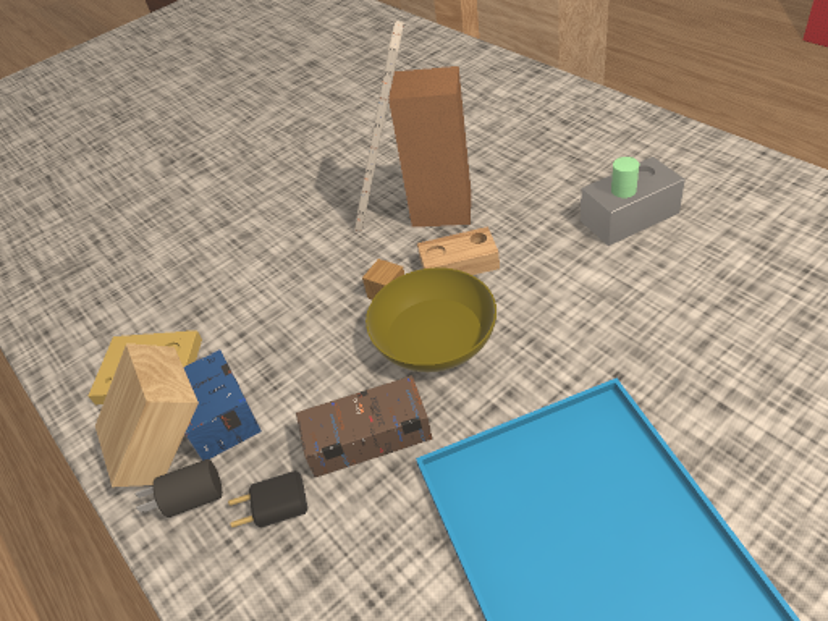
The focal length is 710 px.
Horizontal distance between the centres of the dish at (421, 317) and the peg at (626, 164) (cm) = 23.0 cm
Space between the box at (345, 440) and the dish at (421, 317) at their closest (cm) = 1.1 cm
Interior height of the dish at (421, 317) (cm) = 2.7 cm
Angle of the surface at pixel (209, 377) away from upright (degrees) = 90 degrees
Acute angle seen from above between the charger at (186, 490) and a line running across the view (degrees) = 19 degrees
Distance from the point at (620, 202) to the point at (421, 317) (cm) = 21.8 cm
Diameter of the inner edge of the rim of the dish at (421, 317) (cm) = 11.2 cm
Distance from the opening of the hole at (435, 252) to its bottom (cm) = 0.4 cm
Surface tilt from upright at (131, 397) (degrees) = 41 degrees
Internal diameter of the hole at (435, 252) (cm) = 2.0 cm
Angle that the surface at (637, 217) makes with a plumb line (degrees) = 0 degrees
